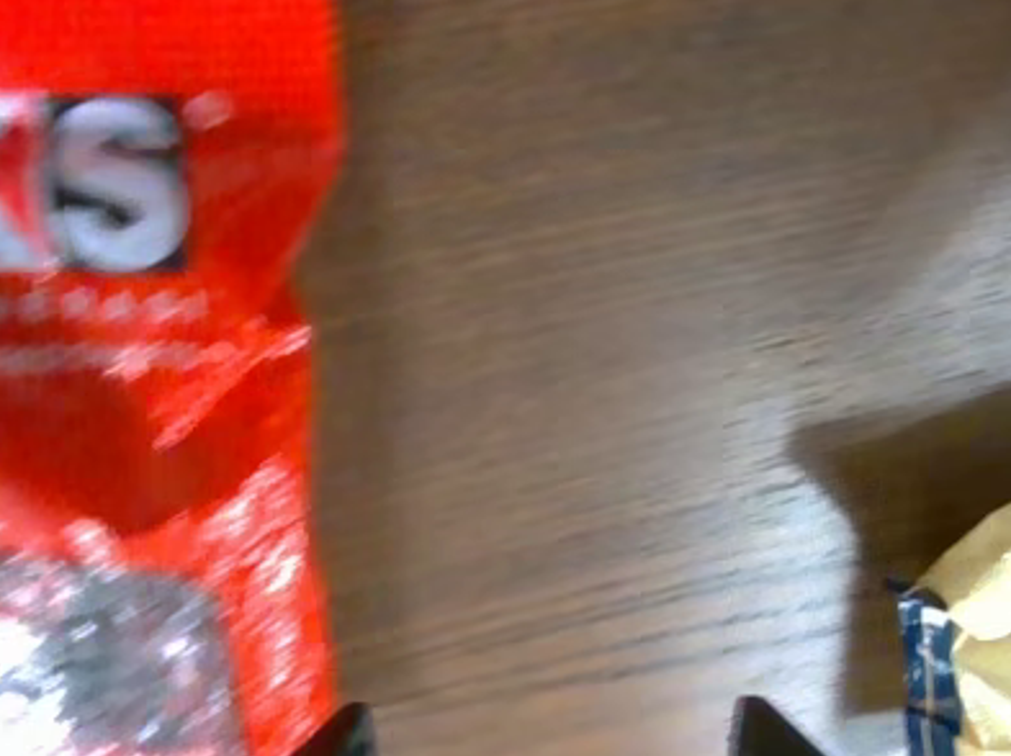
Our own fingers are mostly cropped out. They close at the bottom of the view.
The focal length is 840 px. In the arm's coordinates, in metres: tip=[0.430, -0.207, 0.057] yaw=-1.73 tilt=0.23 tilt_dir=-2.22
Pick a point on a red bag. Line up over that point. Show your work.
Red bag: pixel (34, 153)
Spot straight below the gripper: (484, 449)
Error right in the image ≈ -0.051 m
Error up in the image ≈ 0.057 m
Image right, in the arm's axes = (cos(yaw), sin(yaw)) = (cos(-1.73), sin(-1.73)) = (-0.159, -0.987)
Image up, in the arm's axes = (-sin(yaw), cos(yaw)) = (0.987, -0.159)
Move = error right * image right + error up * image up = -0.051 * (-0.159, -0.987) + 0.057 * (0.987, -0.159) = (0.064, 0.041) m
Target = tip + move = (0.430, -0.207) + (0.064, 0.041) = (0.494, -0.166) m
Distance to move = sqrt(0.064^2 + 0.041^2) = 0.076 m
Already lined up (within 0.02 m)? 0.076 >= 0.02, so no
